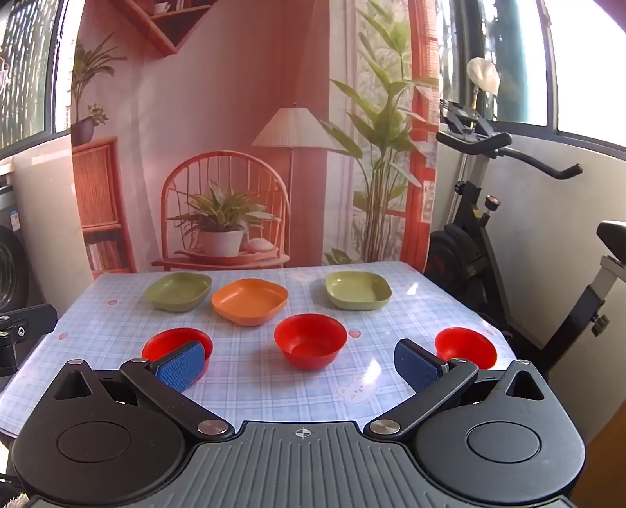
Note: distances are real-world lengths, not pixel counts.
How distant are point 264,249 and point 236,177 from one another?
25.6cm

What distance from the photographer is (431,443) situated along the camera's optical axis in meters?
0.049

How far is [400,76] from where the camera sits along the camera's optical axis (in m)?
0.748

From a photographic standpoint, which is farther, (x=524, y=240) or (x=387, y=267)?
(x=524, y=240)

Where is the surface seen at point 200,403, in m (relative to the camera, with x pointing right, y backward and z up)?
(-0.147, -0.390, -0.194)

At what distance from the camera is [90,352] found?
450 millimetres

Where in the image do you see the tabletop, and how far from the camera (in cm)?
(243, 395), 41.1 cm

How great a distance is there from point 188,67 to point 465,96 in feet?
4.423

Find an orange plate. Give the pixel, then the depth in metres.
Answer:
(249, 301), 0.643 metres

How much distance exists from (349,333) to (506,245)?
933 mm

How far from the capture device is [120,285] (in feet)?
2.305

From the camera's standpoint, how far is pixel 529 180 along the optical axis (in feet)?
2.775

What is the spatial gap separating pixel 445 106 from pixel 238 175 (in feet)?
2.549

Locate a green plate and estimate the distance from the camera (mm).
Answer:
(178, 291), 672 mm

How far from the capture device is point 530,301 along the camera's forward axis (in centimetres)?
87.8

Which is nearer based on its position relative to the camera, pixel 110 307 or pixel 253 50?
pixel 110 307

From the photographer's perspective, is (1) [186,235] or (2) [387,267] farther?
(1) [186,235]

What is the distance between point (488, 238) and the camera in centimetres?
84.3

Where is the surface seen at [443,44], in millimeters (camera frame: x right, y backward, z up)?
(780, -1078, 1242)

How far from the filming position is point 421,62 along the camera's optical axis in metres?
0.728
